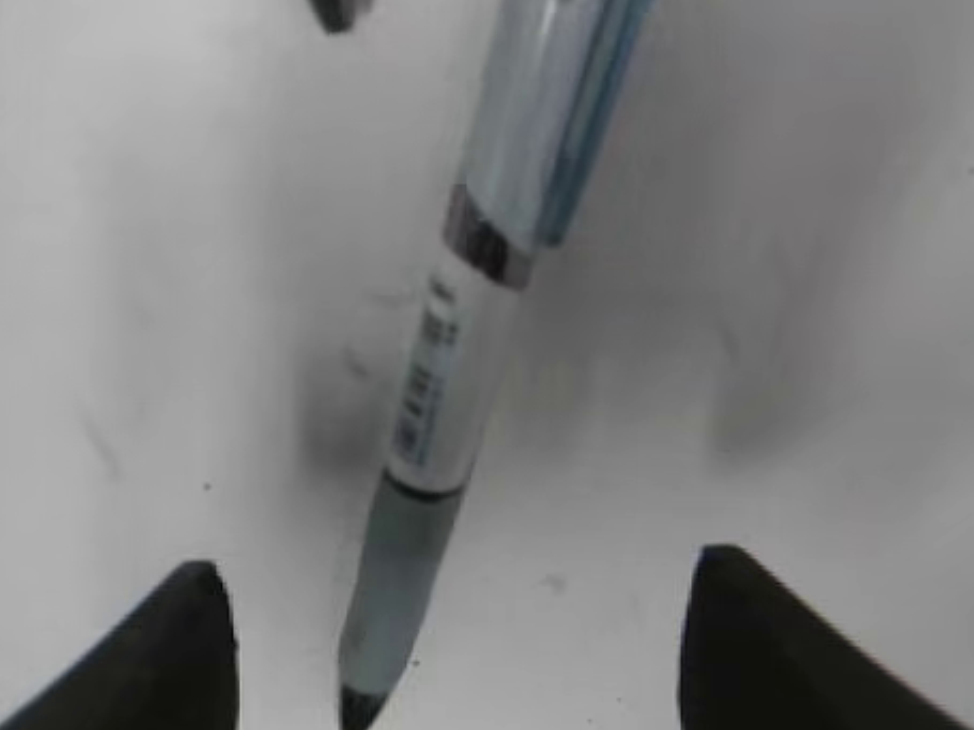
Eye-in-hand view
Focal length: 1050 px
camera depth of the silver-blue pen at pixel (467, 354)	127 millimeters
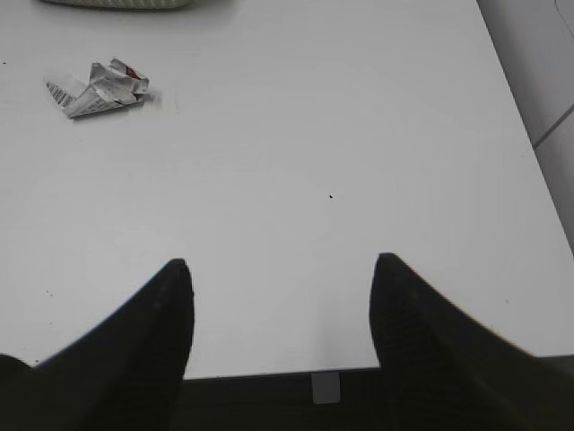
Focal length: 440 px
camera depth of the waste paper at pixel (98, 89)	375 millimeters
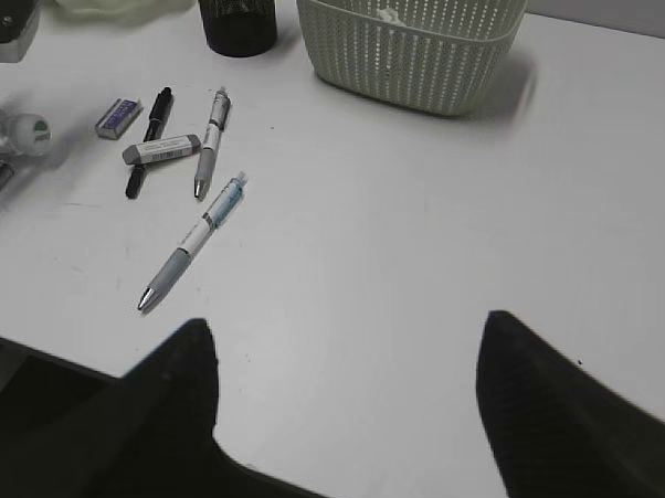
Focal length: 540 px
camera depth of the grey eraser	459 millimeters
